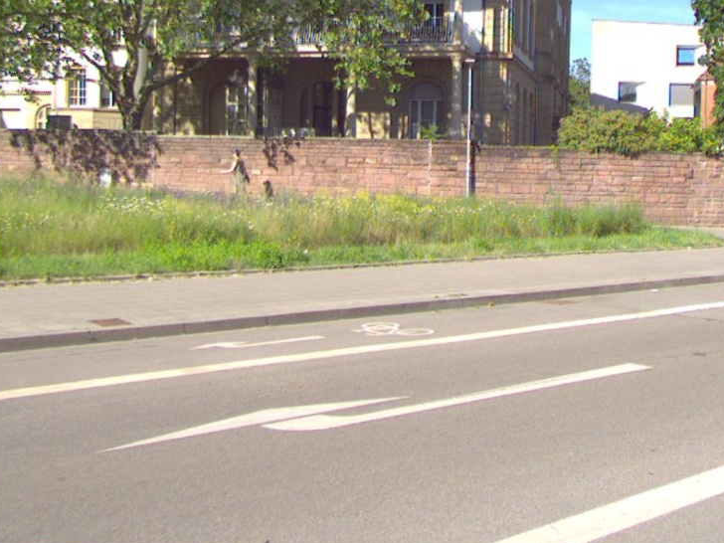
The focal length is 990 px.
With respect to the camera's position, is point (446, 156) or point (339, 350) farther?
point (446, 156)

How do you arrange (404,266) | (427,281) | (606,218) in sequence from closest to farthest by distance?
(427,281) → (404,266) → (606,218)

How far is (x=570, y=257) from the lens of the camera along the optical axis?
17474mm

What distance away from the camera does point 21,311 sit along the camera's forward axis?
32.6 ft

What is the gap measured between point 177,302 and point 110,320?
4.23ft

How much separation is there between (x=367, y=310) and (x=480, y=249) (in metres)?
6.12

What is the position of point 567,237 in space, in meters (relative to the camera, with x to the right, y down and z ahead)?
(4.02, -0.66, 19.31)

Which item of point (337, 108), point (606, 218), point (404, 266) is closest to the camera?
point (404, 266)

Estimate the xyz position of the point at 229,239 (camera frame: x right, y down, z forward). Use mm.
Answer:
(-2067, -504, 15490)

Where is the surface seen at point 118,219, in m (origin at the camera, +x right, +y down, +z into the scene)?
(-3.66, -0.77, 14.91)

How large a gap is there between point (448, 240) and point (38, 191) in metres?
8.18

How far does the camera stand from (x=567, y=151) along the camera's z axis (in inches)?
1171

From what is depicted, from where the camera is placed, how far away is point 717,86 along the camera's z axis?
66651mm

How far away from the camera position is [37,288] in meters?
11.5

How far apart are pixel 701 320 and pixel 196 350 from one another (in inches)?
234

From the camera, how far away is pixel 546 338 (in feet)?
32.4

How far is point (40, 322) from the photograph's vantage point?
31.0ft

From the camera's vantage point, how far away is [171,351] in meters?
8.84

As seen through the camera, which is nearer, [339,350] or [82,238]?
[339,350]

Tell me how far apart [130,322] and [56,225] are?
5007 millimetres

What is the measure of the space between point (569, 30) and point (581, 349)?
58955 mm

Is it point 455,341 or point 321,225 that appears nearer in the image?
point 455,341

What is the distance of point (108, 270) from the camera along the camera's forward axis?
1273cm
